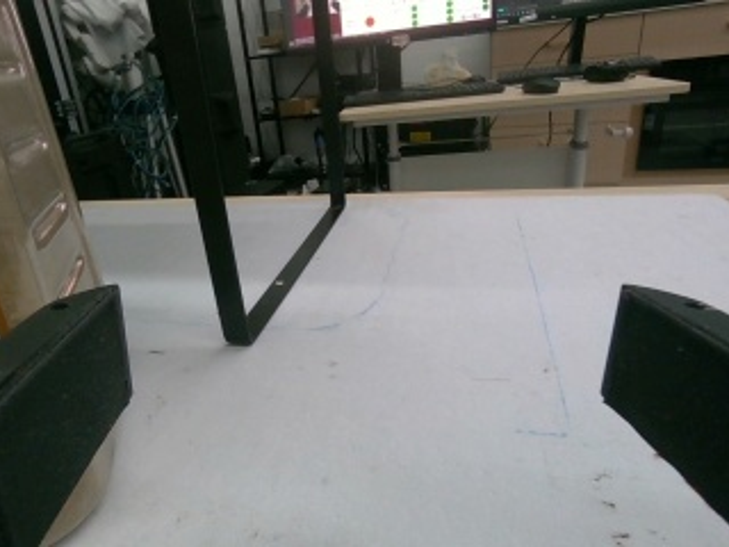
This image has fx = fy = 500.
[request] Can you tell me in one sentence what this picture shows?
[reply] Two dark gripper fingers reach over a white-covered table with a black metal frame and a tan ridged object on the left, while a desk with monitors and keyboards stands in the background.
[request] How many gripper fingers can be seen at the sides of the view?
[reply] Two fingers
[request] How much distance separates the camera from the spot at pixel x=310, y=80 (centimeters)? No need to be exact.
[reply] Roughly 304 cm.
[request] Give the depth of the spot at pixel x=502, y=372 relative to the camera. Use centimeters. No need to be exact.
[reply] Roughly 18 cm.
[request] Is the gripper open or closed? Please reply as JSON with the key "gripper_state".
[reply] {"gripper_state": "open"}
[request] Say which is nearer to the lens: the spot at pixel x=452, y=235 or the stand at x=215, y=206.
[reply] The stand at x=215, y=206.
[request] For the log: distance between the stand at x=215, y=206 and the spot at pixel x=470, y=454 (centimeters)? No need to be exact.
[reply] Roughly 12 cm.
